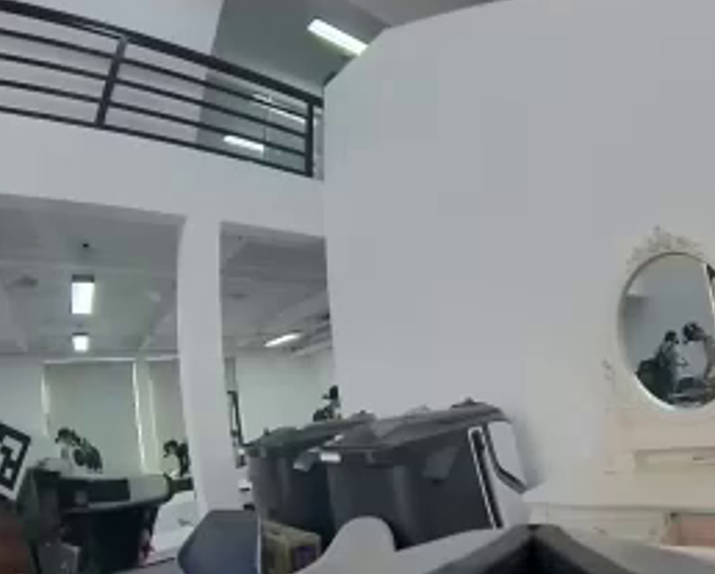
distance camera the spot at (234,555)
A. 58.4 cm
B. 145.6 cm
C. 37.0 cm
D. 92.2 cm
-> B. 145.6 cm
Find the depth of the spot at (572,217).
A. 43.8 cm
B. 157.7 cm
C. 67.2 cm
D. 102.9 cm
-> B. 157.7 cm
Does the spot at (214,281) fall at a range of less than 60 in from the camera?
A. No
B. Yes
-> A. No
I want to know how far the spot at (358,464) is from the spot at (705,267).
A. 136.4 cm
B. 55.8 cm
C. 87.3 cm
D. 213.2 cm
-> A. 136.4 cm
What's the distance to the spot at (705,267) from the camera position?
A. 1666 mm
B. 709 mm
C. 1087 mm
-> C. 1087 mm
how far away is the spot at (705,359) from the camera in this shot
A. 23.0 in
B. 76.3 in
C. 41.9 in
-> C. 41.9 in
